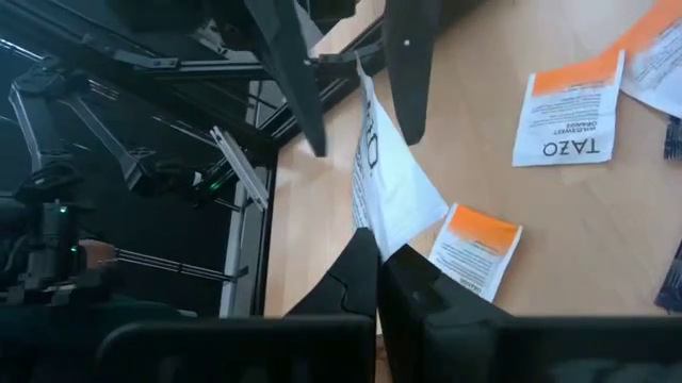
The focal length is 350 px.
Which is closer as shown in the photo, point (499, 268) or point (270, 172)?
point (499, 268)

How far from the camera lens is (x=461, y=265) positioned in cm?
26.7

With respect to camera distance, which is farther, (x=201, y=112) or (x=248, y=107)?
(x=248, y=107)

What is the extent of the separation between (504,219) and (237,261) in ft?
7.948

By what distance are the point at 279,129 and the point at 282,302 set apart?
289 mm

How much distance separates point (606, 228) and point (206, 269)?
2426 mm

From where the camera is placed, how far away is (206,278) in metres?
2.315

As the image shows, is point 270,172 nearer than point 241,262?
Yes

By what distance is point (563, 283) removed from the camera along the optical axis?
0.713ft

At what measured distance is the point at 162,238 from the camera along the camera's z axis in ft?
7.222

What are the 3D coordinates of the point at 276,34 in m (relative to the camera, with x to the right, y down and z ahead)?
(-0.020, -0.050, 0.110)

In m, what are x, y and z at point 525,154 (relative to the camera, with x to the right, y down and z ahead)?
(0.145, -0.028, 0.263)

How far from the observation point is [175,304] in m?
2.110

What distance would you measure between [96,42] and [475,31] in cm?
44.9

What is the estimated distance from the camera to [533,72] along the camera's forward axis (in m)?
0.286

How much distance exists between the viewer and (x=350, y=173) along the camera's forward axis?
424 millimetres

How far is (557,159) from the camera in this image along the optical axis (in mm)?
245
